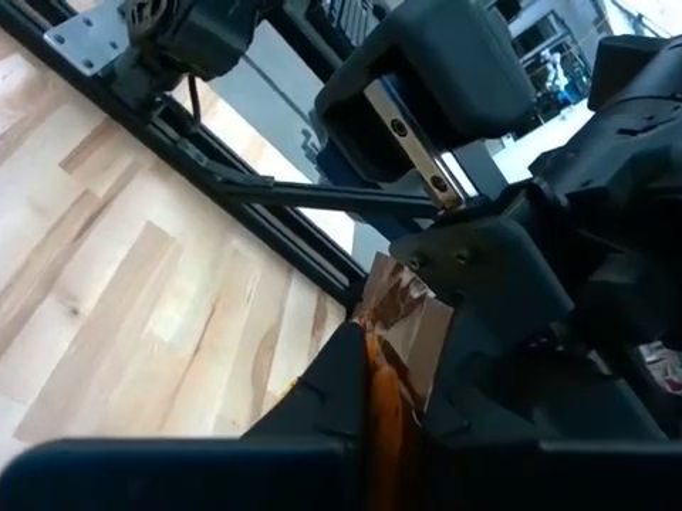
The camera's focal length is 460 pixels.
I need to know which is nearer the camera, pixel (7,374) or pixel (442,418).
pixel (442,418)
Does pixel (679,179) or pixel (44,193) sit farther from the camera?
pixel (44,193)
Can you tell me whether pixel (408,219) or pixel (310,490) is closer to the camera?
pixel (310,490)
please estimate depth for pixel (131,176)
439 mm
What is the distance between pixel (131,176) and pixel (44,193), measured point to point?
90 mm
